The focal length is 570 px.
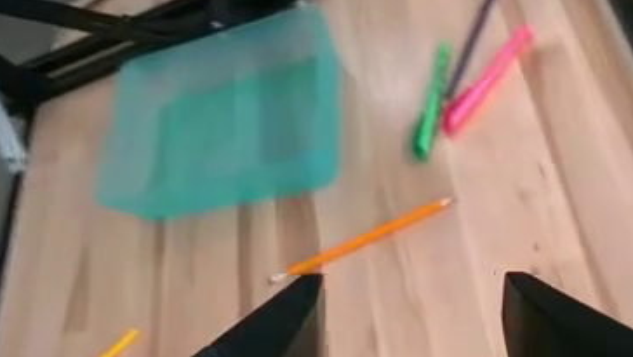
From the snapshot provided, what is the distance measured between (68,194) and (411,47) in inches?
17.82

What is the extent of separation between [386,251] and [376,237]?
0.02m

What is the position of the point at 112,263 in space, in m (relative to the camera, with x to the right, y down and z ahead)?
(-0.223, 0.094, 0.638)

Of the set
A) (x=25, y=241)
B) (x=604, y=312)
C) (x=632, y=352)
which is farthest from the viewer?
(x=25, y=241)

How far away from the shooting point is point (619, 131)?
0.47m

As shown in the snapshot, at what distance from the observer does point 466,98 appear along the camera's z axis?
1.766 feet

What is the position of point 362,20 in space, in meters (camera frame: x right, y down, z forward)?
(0.055, -0.182, 0.654)

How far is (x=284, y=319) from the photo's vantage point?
8.1 cm

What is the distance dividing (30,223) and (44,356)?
184 millimetres

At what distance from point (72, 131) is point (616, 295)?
0.68 m

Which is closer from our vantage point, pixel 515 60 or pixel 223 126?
pixel 515 60

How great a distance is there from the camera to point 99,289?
0.63m

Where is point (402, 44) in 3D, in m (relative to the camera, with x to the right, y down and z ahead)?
(0.095, -0.145, 0.612)

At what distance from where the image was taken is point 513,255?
17.90 inches

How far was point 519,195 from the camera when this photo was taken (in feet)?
1.56

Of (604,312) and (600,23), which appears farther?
(600,23)

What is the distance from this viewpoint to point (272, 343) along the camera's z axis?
73mm

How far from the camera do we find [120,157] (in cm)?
64.3

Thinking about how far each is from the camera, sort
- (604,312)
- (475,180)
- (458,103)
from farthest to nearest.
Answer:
(458,103) → (475,180) → (604,312)

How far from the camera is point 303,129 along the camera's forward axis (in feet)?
2.01

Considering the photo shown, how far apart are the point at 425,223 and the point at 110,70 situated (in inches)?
20.19

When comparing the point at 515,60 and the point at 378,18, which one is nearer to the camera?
the point at 515,60

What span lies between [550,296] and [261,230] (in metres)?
0.49
